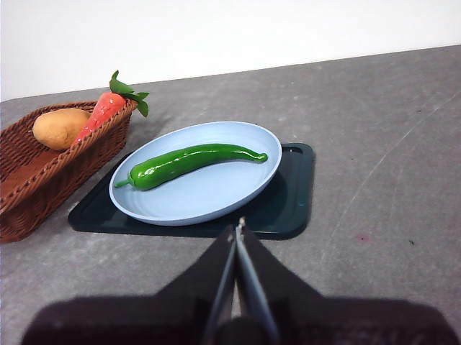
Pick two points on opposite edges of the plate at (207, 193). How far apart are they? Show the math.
Real size ~ 18.9 cm
Opposite edges: (112, 202), (280, 146)
Apparent size = sqrt((280 - 112)**2 + (202 - 146)**2) = 177 px
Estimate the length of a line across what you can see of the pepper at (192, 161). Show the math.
Real size ~ 14.4 cm
Opposite edges: (127, 177), (248, 149)
Apparent size = sqrt((248 - 127)**2 + (177 - 149)**2) = 124 px
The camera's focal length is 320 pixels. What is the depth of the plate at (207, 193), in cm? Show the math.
Distance from the camera = focal length * real size / apparent size = 320 * 18.9 / 177 = 34.2 cm
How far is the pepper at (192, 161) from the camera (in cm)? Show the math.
Distance from the camera = focal length * real size / apparent size = 320 * 14.4 / 124 = 37.2 cm
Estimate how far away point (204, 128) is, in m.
0.44
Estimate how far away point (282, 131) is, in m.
0.46
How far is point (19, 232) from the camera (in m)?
0.35
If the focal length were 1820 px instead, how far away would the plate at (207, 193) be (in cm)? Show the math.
Distance from the camera = focal length * real size / apparent size = 1820 * 18.9 / 177 = 194.3 cm
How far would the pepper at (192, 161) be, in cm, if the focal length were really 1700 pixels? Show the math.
Distance from the camera = focal length * real size / apparent size = 1700 * 14.4 / 124 = 197.4 cm
